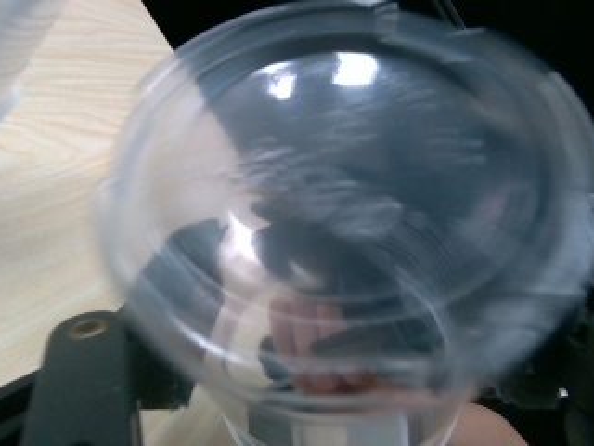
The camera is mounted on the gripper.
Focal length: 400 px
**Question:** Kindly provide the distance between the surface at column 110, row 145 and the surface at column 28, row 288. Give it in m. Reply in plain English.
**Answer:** Going straight from the surface at column 110, row 145 to the surface at column 28, row 288 covers 0.15 meters.

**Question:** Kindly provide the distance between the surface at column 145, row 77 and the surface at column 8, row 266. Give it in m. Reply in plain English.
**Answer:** Going straight from the surface at column 145, row 77 to the surface at column 8, row 266 covers 0.28 meters.

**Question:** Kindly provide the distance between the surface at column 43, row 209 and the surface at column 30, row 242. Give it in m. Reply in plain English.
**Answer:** Going straight from the surface at column 43, row 209 to the surface at column 30, row 242 covers 0.03 meters.

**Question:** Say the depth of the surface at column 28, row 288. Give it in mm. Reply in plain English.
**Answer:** Looking through the camera, the surface at column 28, row 288 is about 208 millimeters away.

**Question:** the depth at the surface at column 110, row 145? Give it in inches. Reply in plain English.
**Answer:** From where the picture was taken, the surface at column 110, row 145 is about 13 inches away.

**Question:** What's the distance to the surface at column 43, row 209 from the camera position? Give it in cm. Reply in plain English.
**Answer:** The surface at column 43, row 209 sits 24 centimeters from the camera.

